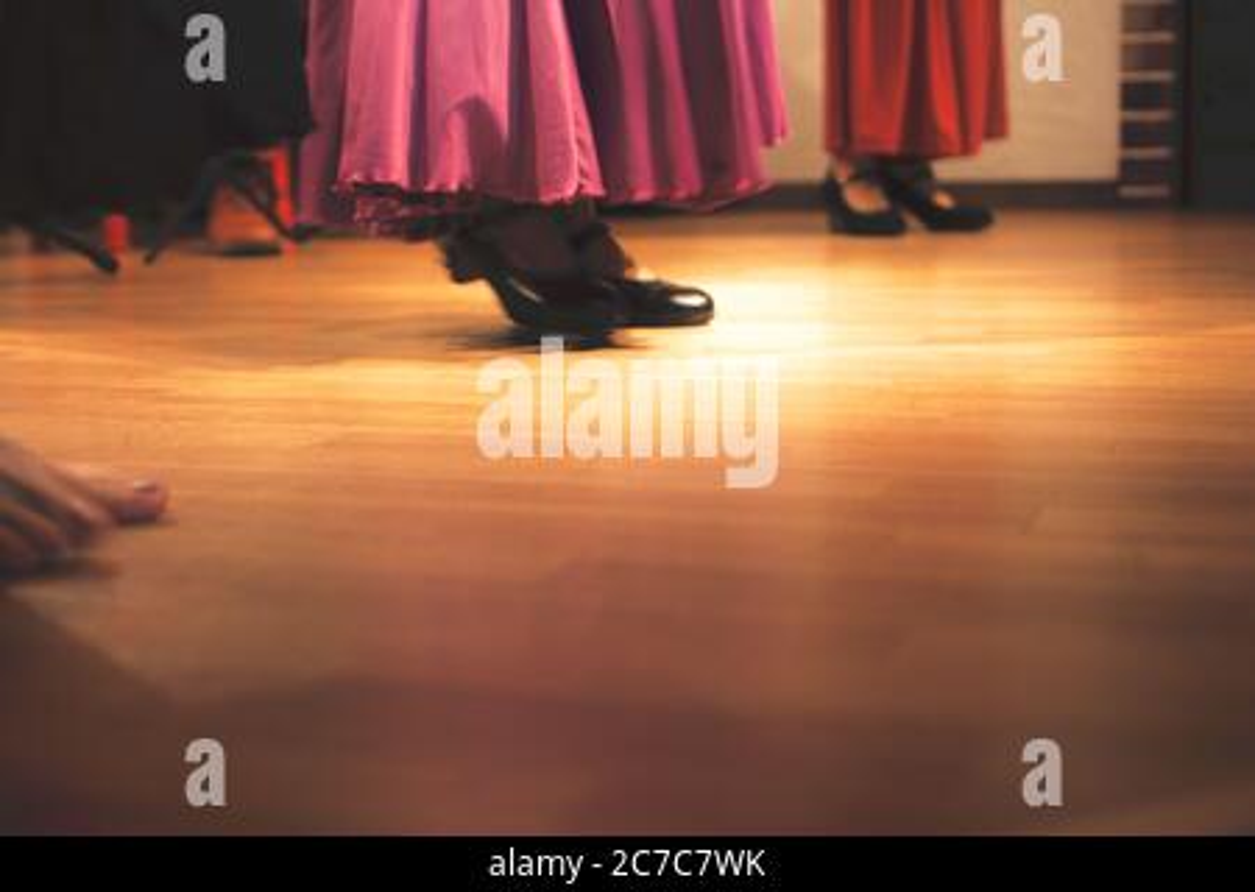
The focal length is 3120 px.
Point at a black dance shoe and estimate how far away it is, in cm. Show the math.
Pixel: (536, 291)
Opposite edges: (442, 246), (623, 324)
Size in the image = √((623 - 442)² + (324 - 246)²) = 197 px
Physical size ≈ 23.0 cm
Depth = focal length · physical size / size in the image = 3120 · 23.0 / 197 = 364.3 cm
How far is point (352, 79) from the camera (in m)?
3.598
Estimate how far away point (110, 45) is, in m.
3.223
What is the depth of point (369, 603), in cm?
240.4
